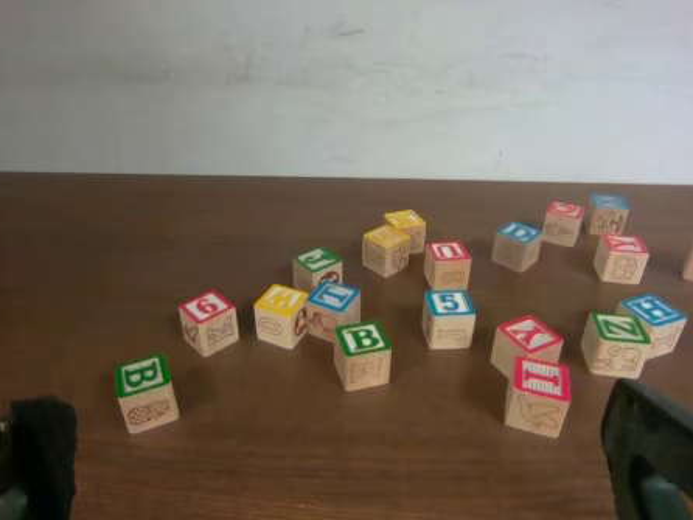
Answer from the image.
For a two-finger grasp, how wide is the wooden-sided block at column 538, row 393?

3.2 centimetres.

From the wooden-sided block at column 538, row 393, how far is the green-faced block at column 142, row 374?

22.9 centimetres.

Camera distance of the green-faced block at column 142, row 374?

29.9 centimetres.

